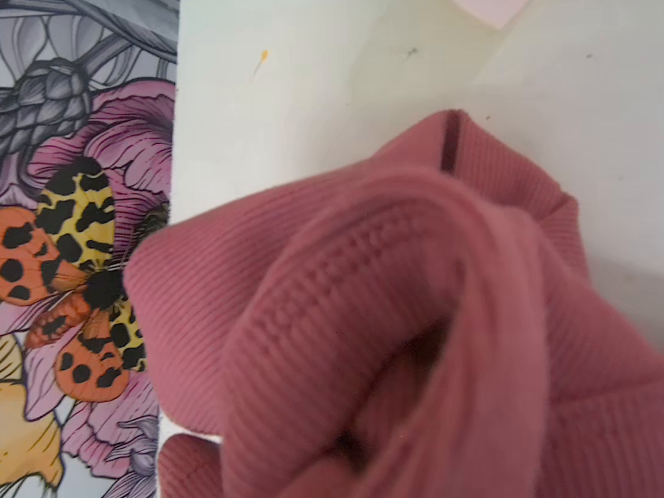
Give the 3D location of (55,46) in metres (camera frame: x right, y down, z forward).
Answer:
(-0.165, -0.114, 0.252)

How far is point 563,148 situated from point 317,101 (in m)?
0.106

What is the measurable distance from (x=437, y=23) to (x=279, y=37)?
83 mm

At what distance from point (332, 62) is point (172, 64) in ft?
0.608

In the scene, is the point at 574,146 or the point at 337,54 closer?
the point at 574,146

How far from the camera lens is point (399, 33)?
0.529 ft

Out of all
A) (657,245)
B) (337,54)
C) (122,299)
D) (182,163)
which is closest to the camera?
(657,245)

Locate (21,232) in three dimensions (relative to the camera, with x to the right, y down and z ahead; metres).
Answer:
(-0.180, -0.009, 0.248)

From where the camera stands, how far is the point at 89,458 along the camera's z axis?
0.953 feet

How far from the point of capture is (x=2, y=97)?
0.234 meters

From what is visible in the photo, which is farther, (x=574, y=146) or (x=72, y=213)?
(x=72, y=213)

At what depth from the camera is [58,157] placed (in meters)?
0.259

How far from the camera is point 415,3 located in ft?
0.514

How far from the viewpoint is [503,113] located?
5.39 inches

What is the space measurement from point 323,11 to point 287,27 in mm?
22

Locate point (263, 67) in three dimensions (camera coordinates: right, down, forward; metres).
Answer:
(-0.034, -0.087, 0.207)

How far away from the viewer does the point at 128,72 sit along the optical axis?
28.7cm

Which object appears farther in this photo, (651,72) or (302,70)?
(302,70)

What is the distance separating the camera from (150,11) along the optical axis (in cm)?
28.6

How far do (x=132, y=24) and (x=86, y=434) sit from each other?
264 millimetres

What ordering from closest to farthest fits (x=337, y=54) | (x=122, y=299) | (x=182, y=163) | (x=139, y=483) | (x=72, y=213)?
1. (x=337, y=54)
2. (x=182, y=163)
3. (x=72, y=213)
4. (x=122, y=299)
5. (x=139, y=483)

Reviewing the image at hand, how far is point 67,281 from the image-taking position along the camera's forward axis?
27.0 cm
